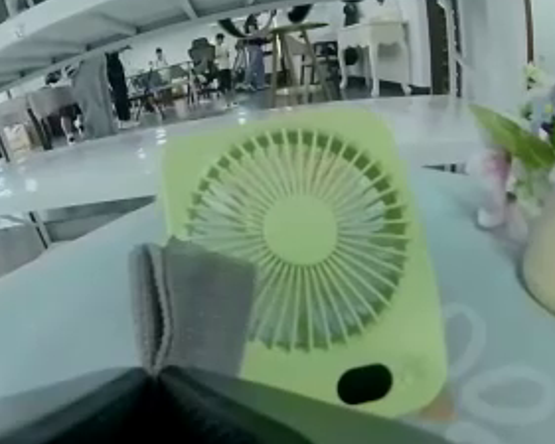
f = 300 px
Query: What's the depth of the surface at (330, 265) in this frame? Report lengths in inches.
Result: About 5.9 inches.
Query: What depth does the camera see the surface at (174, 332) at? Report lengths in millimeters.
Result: About 103 millimeters.
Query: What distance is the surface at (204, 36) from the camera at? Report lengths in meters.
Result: About 4.441 meters.
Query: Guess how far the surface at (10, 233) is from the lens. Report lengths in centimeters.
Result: About 115.1 centimeters.
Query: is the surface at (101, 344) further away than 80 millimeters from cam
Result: Yes.
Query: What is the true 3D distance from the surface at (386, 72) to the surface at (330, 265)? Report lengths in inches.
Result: About 151.9 inches.
